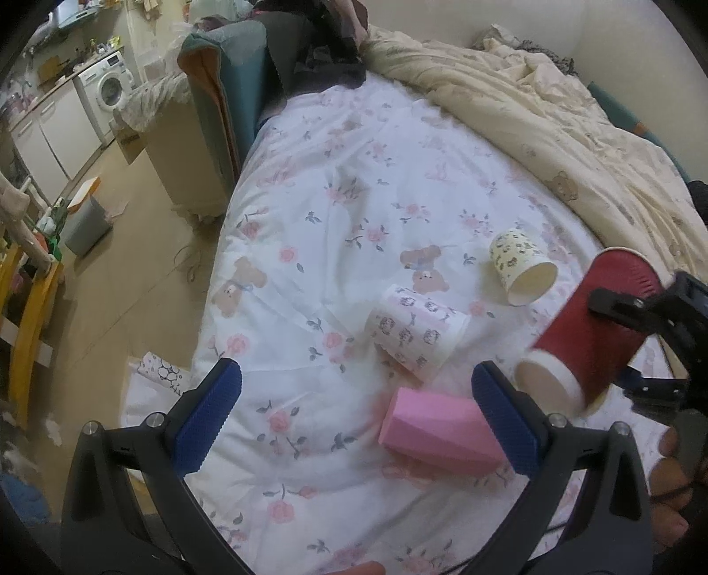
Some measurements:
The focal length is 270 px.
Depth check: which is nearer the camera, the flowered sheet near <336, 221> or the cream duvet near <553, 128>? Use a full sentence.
Between the flowered sheet near <336, 221> and the cream duvet near <553, 128>, the one more in the foreground is the flowered sheet.

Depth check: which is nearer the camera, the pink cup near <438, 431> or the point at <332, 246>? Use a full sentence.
Between the pink cup near <438, 431> and the point at <332, 246>, the one more in the foreground is the pink cup near <438, 431>.

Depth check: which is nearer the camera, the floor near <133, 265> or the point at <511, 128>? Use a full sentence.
Between the floor near <133, 265> and the point at <511, 128>, the one more in the foreground is the point at <511, 128>.

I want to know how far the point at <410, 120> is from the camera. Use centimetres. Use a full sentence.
Along the camera's viewing axis, the point at <410, 120> is 45.6cm out.

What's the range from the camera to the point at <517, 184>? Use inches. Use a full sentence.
The distance between the lens and the point at <517, 184> is 15.8in.

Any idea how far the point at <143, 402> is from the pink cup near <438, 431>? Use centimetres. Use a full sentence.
The pink cup near <438, 431> lies at a distance from the point at <143, 402> of about 64.1cm.

